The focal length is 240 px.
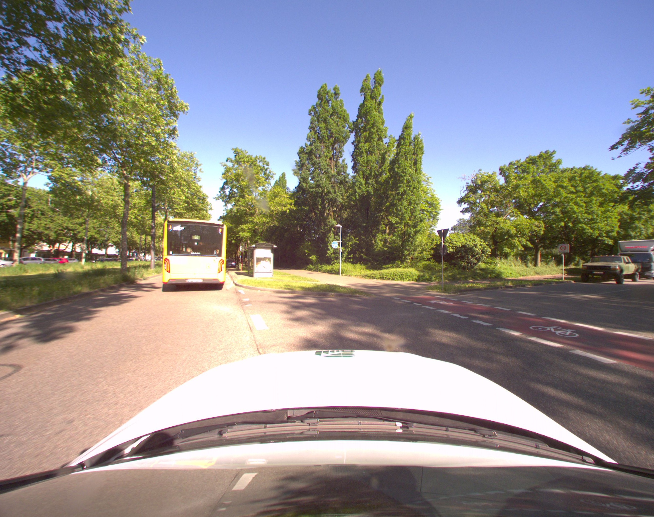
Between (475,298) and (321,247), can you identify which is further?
(321,247)

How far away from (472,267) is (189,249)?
21.6 m

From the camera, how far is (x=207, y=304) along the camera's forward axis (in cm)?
815

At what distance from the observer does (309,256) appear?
31.6 meters

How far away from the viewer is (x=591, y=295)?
428 inches

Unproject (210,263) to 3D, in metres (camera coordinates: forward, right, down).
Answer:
(10.98, -5.42, 0.29)

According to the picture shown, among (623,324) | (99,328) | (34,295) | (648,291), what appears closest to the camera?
(99,328)

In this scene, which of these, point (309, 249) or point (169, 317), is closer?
point (169, 317)

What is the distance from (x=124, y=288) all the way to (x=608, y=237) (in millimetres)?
43776

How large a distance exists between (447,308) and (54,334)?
31.9 feet

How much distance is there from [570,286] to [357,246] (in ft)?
60.5

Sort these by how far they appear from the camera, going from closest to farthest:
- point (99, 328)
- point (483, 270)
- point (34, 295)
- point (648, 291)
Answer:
point (99, 328) < point (34, 295) < point (648, 291) < point (483, 270)

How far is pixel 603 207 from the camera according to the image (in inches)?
891

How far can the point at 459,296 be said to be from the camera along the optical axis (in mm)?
10829

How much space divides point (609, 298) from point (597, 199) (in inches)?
739

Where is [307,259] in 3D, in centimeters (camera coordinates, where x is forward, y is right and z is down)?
(3258, -317, 30)

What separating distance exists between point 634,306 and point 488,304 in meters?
5.01

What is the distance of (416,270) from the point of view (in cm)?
1911

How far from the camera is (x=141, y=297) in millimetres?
9447

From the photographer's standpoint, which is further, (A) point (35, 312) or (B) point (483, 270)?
(B) point (483, 270)

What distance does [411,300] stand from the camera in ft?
30.7

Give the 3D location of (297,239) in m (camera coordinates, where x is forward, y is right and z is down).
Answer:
(39.38, -5.49, -2.83)

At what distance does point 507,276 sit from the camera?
2161cm
